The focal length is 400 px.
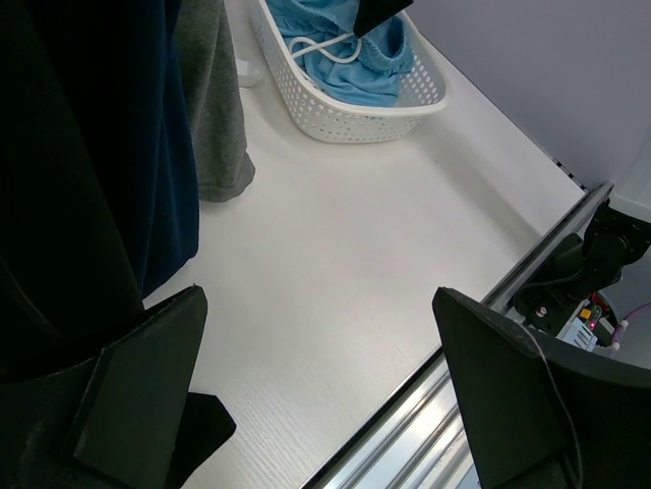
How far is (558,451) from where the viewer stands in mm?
73

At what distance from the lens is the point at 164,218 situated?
24.1 cm

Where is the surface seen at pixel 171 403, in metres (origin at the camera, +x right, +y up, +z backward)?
(-0.046, -0.046, -0.116)

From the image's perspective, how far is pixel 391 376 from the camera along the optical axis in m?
0.409

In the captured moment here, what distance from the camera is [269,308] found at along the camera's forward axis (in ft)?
1.318

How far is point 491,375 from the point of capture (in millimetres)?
102

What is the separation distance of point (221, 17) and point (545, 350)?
28.1cm

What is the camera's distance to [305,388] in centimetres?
37.5

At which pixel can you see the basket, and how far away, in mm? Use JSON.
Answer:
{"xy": [346, 117], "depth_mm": 478}

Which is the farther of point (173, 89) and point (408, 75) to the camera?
point (408, 75)

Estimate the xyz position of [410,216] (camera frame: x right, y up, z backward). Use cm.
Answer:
(11.1, 4.2, -52.7)

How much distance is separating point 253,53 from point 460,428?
0.559m

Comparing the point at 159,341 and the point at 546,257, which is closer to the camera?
the point at 159,341

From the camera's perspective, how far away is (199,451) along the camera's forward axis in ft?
1.037

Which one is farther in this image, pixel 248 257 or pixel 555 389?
pixel 248 257

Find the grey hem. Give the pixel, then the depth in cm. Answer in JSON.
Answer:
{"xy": [209, 102], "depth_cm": 31.5}

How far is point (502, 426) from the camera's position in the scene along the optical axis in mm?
96

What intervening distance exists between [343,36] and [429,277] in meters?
0.338

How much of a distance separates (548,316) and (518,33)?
1.751 feet
